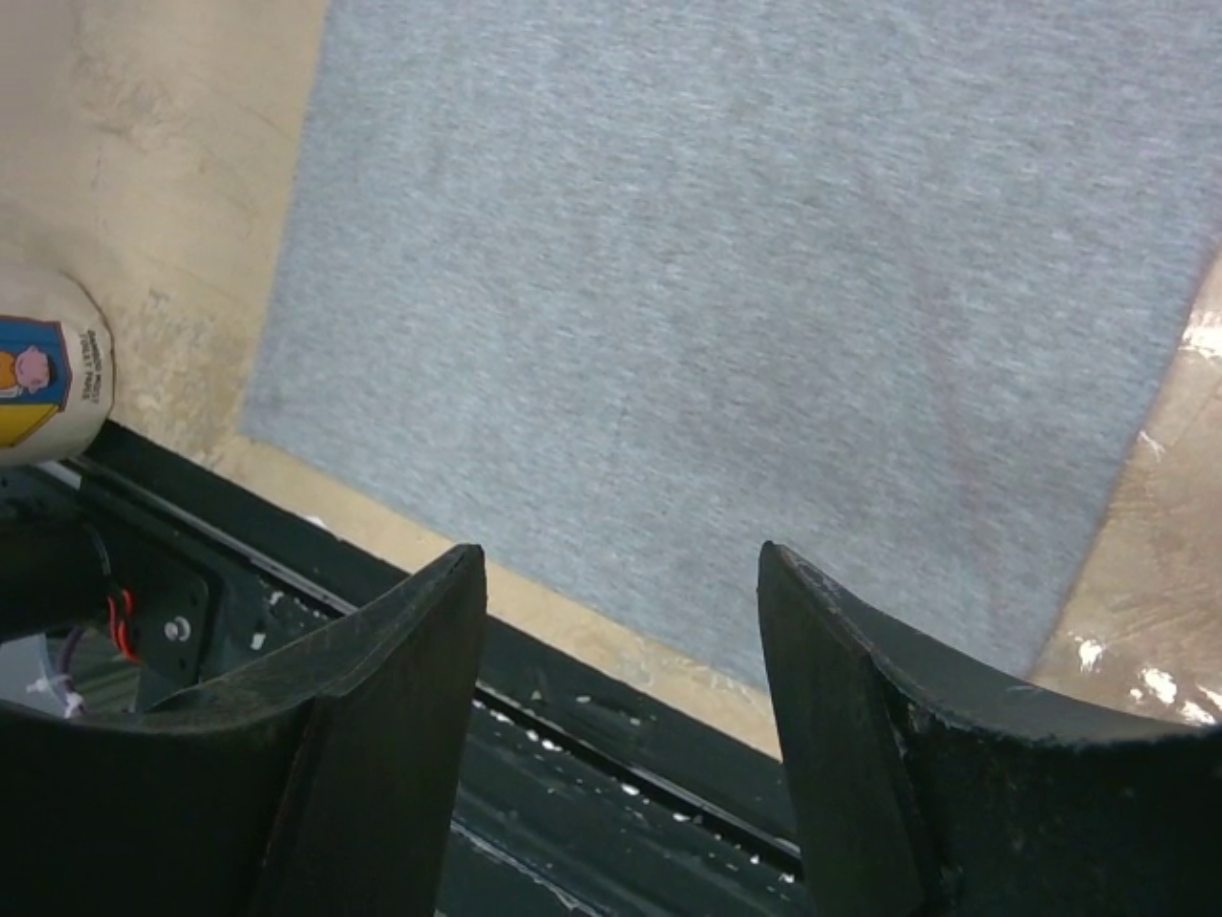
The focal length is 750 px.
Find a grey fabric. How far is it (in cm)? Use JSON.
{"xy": [655, 287], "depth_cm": 29.4}
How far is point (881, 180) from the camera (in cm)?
25.8
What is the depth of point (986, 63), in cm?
24.2
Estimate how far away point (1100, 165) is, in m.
0.232
